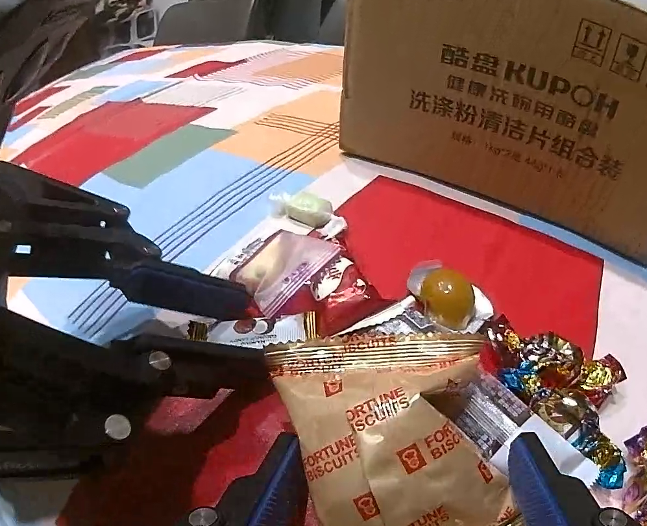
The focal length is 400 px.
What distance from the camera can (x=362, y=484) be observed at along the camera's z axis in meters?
0.09

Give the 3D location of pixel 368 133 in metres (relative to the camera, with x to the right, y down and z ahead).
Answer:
(0.028, -0.091, 0.269)

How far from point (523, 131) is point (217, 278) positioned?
18.2 centimetres

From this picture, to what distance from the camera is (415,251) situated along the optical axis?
207 millimetres

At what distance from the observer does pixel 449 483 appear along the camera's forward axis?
0.290 ft

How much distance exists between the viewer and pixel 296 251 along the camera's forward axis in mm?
178

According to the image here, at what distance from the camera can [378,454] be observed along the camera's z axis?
93 mm

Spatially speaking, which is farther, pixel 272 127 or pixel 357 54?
pixel 272 127

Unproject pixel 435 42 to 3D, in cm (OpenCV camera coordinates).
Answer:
(5.7, -13.2, 20.3)

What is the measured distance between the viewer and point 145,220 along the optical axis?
24.1 cm

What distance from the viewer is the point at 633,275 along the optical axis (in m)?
0.19

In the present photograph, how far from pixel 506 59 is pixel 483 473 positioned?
0.671ft

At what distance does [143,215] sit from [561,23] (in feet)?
0.88

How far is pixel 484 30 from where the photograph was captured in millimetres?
182

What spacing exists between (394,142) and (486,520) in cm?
23.2

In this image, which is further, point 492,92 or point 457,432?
point 492,92

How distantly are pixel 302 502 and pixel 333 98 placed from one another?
1.270 ft

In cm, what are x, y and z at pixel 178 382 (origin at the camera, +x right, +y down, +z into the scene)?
(-4.6, 3.5, 11.4)

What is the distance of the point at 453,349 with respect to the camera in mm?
117

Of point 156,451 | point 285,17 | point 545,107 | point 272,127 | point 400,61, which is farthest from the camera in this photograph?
point 285,17

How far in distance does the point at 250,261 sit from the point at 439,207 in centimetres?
12.3

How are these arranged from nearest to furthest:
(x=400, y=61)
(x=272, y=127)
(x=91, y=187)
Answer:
(x=400, y=61), (x=91, y=187), (x=272, y=127)
